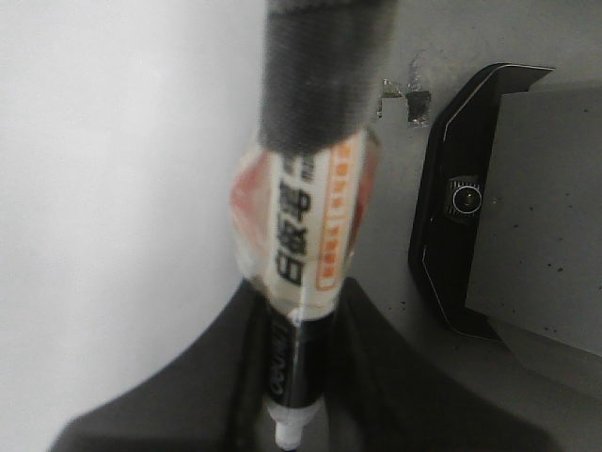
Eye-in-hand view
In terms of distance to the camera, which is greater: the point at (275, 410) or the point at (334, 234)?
point at (275, 410)
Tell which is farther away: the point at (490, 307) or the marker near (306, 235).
point at (490, 307)
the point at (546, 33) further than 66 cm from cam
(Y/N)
Y.
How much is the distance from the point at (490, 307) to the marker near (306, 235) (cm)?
67.5
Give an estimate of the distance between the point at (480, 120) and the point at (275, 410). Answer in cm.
78.8
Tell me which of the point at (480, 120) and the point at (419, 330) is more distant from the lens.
point at (419, 330)
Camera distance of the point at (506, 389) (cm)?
91.3
